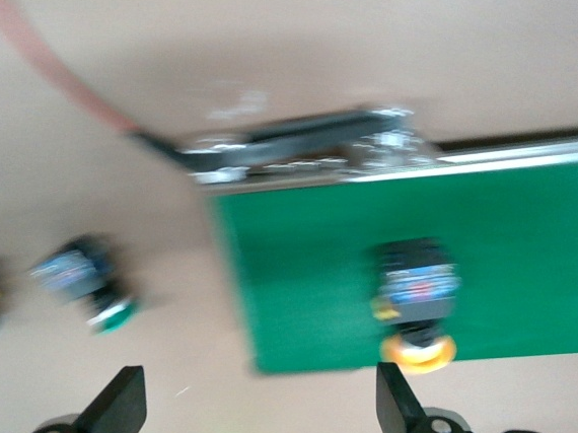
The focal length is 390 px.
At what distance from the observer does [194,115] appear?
268mm

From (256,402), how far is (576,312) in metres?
0.311

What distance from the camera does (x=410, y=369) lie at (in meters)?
0.268

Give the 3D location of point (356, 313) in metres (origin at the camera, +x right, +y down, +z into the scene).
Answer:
(0.045, 0.065, 0.262)

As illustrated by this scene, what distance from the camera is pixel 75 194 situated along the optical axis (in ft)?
0.986

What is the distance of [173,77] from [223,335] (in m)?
0.233

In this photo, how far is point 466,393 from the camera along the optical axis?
406 millimetres

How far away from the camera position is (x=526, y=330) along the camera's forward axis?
26.3 cm

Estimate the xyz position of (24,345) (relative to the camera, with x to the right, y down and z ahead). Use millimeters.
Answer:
(-262, 128, 383)

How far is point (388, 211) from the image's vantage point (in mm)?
224

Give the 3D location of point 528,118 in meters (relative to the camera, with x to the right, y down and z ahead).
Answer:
(0.161, -0.066, 0.264)

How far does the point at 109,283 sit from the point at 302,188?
0.646ft

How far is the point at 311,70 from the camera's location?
253 mm

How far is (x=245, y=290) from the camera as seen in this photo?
0.258m

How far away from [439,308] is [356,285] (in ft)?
0.171

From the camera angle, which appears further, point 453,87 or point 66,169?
point 66,169

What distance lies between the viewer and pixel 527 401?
0.410m

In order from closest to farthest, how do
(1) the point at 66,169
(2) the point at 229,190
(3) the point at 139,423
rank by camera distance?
(3) the point at 139,423 → (2) the point at 229,190 → (1) the point at 66,169

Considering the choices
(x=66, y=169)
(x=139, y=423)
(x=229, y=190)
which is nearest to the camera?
(x=139, y=423)

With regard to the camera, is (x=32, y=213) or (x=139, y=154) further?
(x=32, y=213)

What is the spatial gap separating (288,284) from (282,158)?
83mm

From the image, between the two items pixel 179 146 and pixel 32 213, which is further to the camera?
pixel 32 213
